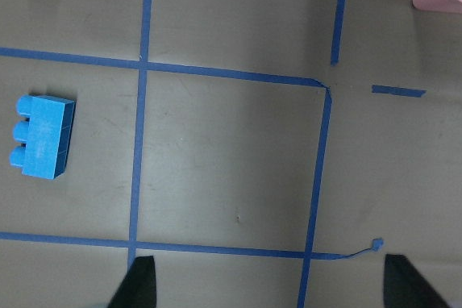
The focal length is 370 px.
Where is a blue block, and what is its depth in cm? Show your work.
Pixel: (43, 134)
Edge pixels: (34, 176), (47, 96)
Apparent span = sqrt((47 - 34)**2 + (176 - 96)**2) = 81 px
Actual span ~ 9.7 cm
Depth = focal length * actual span / apparent span = 370 * 9.7 / 81 = 44.3 cm
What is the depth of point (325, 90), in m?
0.489
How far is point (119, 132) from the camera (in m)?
0.480
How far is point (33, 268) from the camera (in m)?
0.500
